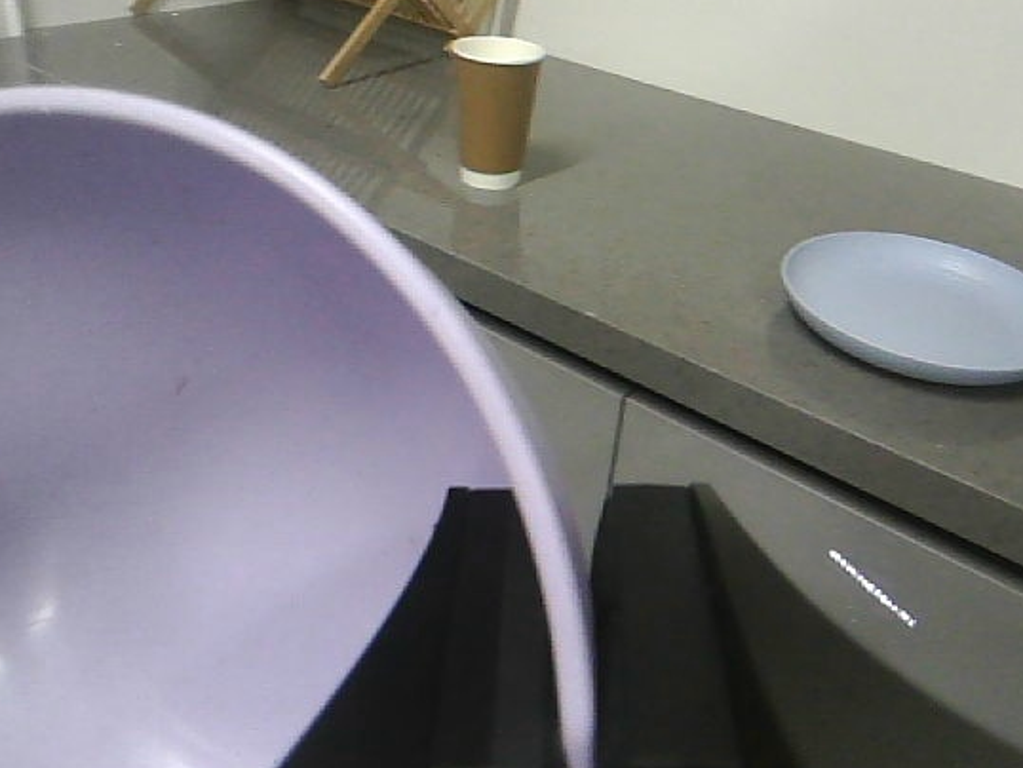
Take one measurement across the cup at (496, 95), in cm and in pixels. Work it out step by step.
Actual span ≈ 14.9 cm
Edges: (496, 37), (496, 189)
Span in pixels = 189 − 37 = 152 px
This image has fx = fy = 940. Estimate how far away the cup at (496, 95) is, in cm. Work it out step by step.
Distance = focal length × actual span ÷ span in pixels = 940 × 14.9 ÷ 152 = 92.1 cm
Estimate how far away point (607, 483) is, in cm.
79.0
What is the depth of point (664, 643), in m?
0.089
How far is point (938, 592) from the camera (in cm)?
63.0
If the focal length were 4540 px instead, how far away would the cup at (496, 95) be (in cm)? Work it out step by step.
Distance = focal length × actual span ÷ span in pixels = 4540 × 14.9 ÷ 152 = 445.0 cm
